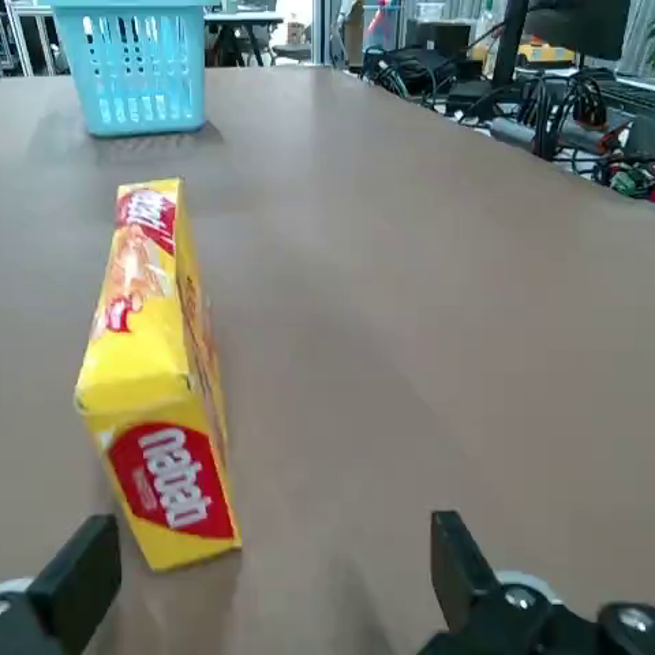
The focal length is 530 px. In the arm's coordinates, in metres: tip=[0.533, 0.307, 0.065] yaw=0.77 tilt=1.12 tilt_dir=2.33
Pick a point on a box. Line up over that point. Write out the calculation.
Box: pixel (154, 369)
Going straight down, the gripper lands at: (283, 627)
Error right in the picture ≈ -0.039 m
Error up in the picture ≈ 0.028 m
Picture right, in the arm's axes = (cos(yaw), sin(yaw)) = (cos(0.77), sin(0.77)) = (0.718, 0.696)
Picture up, in the arm's axes = (-sin(yaw), cos(yaw)) = (-0.696, 0.718)
Move = error right × picture right + error up × picture up = -0.039 × (0.718, 0.696) + 0.028 × (-0.696, 0.718) = (-0.047, -0.007) m
New position = tip + move = (0.533, 0.307) + (-0.047, -0.007) = (0.486, 0.300) m
Length of the move = √((-0.047)² + (-0.007)²) = 0.048 m
Lined up to begin with (within 0.02 m)? 0.048 ≥ 0.02, so no
